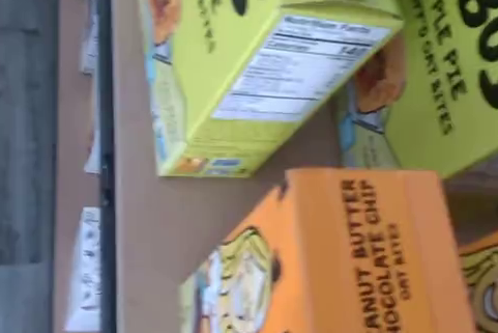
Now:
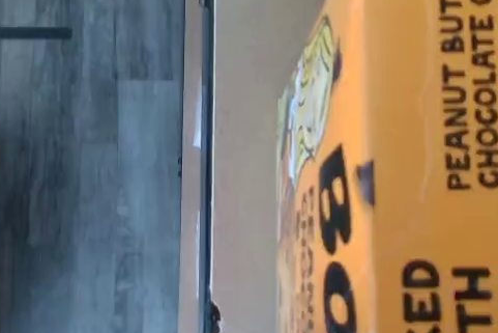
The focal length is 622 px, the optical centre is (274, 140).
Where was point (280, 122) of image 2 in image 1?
[185, 306]
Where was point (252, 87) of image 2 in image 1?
[155, 277]
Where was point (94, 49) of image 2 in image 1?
out of view
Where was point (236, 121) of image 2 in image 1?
[142, 311]
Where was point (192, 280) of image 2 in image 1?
out of view
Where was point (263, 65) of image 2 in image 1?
[164, 257]
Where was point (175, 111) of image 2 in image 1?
[44, 294]
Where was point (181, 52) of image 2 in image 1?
[51, 232]
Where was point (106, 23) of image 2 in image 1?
out of view
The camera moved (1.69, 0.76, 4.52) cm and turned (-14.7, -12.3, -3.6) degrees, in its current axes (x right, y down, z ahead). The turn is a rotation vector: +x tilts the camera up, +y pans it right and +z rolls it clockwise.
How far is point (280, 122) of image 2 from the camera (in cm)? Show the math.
In image 1: (185, 306)
Lens distortion: small
With the camera's turn undone = (185, 306) rotated by (14.7, 12.3, 3.6) degrees = (316, 140)
Parallax in x = 316 − 280 = 36 px
Pixels from centre = 316 − 274 = 42 px
Depth = (focal length × move right − pixels from centre × move ahead) ÷ parallax = (622 × 1.69 − 42 × 4.52) ÷ 36 = (1051.18 − 189.84) ÷ 36 = 861.34 ÷ 36 = 23.9 cm
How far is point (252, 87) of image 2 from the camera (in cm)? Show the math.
In image 1: (155, 277)
Lens distortion: small
With the camera's turn undone = (155, 277) rotated by (14.7, 12.3, 3.6) degrees = (289, 111)
Parallax in x = 289 − 252 = 37 px
Pixels from centre = 289 − 274 = 15 px
Depth = (focal length × move right − pixels from centre × move ahead) ÷ parallax = (622 × 1.69 − 15 × 4.52) ÷ 37 = (1051.18 − 67.8) ÷ 37 = 983.38 ÷ 37 = 26.6 cm
